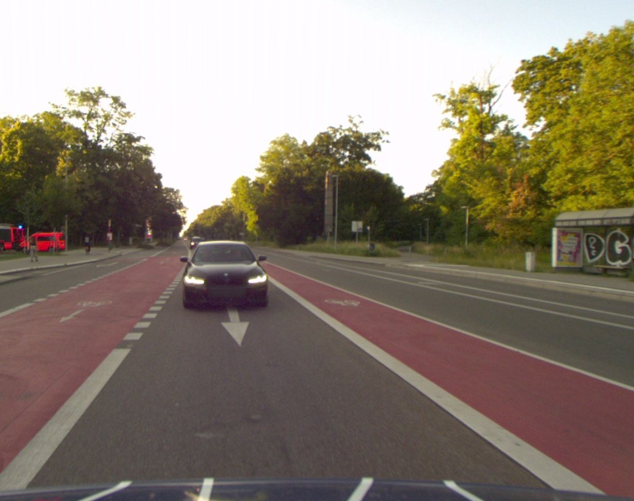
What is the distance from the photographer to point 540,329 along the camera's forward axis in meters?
10.1

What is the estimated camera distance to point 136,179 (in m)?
57.4

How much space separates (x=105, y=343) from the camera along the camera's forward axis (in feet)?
22.8

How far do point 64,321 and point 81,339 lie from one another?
6.17 feet

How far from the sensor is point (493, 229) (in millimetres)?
43708

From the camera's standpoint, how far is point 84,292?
1344 cm

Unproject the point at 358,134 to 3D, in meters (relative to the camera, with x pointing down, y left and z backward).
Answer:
(-18.24, -5.43, -76.61)

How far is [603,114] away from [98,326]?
3481 centimetres

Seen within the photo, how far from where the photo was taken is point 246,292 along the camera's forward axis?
9.67 m

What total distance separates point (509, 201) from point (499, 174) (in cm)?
452

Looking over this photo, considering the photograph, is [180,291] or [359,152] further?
[359,152]

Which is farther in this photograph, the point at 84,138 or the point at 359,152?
the point at 359,152

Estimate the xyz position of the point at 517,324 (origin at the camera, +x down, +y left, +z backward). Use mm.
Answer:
(1457, -3758, -10529)

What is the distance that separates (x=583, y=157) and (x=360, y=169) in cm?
3581

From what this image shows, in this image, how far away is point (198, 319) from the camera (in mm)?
9219

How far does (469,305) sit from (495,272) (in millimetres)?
13674

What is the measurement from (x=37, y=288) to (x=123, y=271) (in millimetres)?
7076

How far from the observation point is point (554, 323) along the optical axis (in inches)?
433

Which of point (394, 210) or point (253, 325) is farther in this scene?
point (394, 210)

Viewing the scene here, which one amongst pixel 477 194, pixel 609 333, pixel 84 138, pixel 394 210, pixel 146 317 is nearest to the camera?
pixel 146 317

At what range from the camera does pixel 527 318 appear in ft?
37.7

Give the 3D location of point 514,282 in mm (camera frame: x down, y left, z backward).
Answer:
(1206, -7184, -20409)

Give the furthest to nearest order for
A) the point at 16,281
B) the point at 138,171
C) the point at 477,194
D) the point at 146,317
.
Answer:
the point at 138,171, the point at 477,194, the point at 16,281, the point at 146,317
